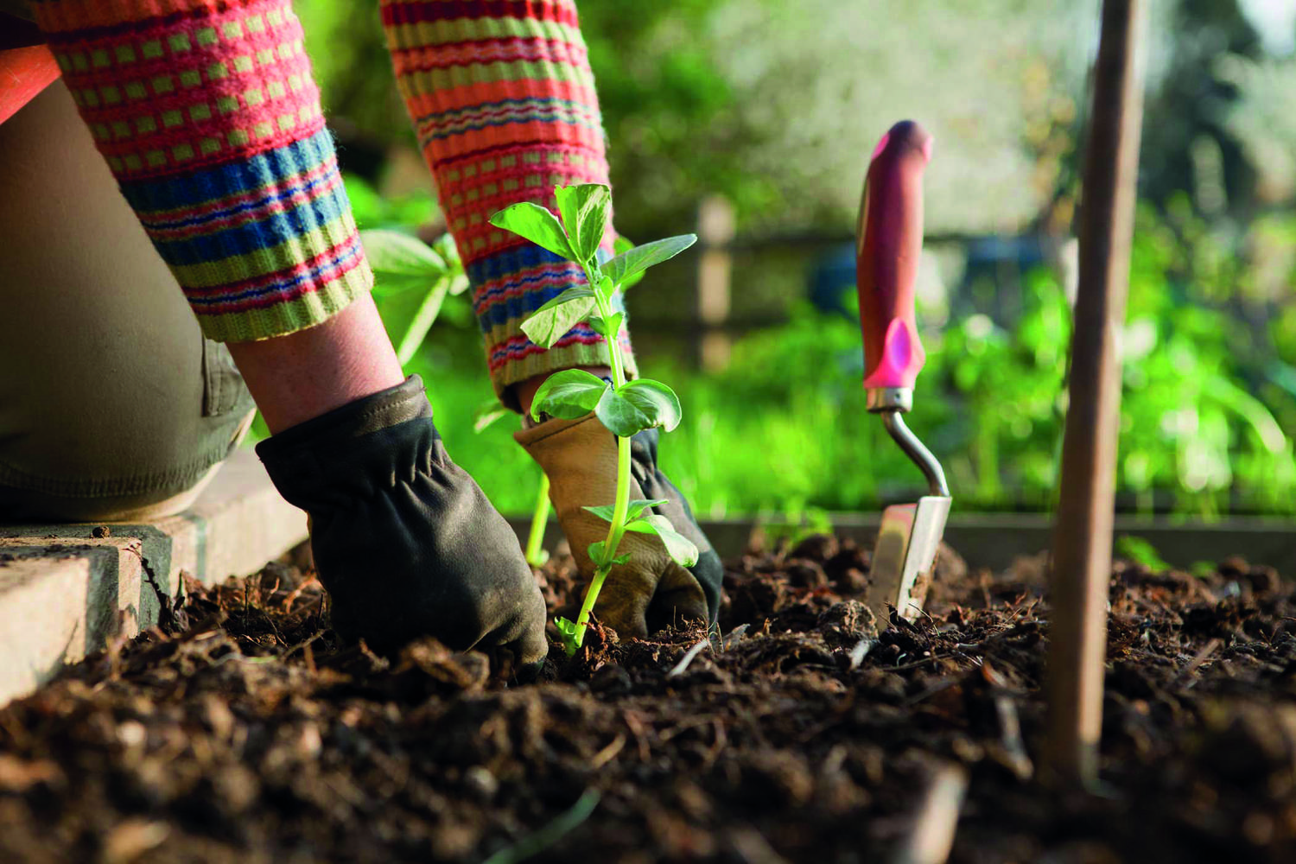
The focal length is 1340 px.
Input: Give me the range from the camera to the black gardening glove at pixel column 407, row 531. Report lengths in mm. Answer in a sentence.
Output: Seen from the camera, the black gardening glove at pixel column 407, row 531 lies at a depth of 607 millimeters.
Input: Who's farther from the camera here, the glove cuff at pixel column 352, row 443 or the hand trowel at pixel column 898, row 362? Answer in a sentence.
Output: In terms of distance to the camera, between the glove cuff at pixel column 352, row 443 and the hand trowel at pixel column 898, row 362 the larger belongs to the hand trowel.
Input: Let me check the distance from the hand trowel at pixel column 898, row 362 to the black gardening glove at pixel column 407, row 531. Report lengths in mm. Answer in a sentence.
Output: Going straight from the hand trowel at pixel column 898, row 362 to the black gardening glove at pixel column 407, row 531 covers 280 millimeters.
